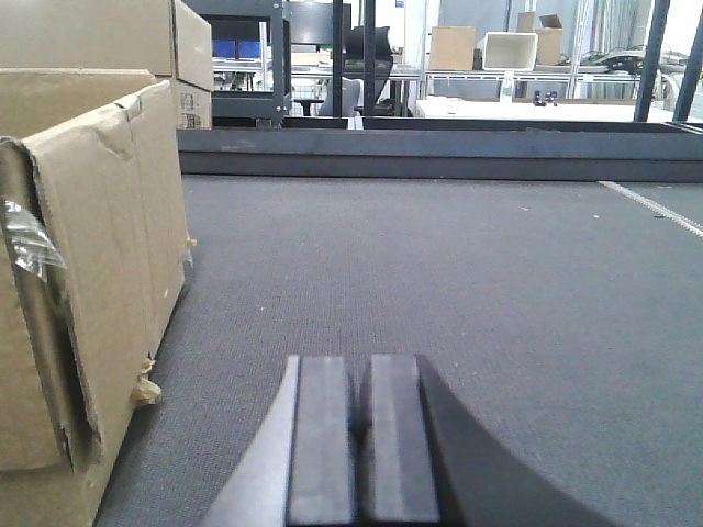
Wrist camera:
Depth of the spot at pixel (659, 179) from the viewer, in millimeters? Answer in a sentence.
The distance between the lens and the spot at pixel (659, 179) is 966 mm.

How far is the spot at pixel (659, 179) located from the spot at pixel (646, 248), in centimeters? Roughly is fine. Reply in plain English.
Straight-line distance, the spot at pixel (659, 179) to the spot at pixel (646, 248): 38 cm.

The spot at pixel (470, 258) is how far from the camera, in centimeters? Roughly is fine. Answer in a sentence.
In camera coordinates, the spot at pixel (470, 258) has a depth of 62 cm.

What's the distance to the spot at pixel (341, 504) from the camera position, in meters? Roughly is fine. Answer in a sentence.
In this image, the depth of the spot at pixel (341, 504) is roughly 0.07 m.

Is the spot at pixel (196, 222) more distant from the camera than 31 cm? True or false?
true

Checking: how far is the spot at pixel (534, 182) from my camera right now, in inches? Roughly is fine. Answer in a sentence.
The range from the camera to the spot at pixel (534, 182) is 37 in.

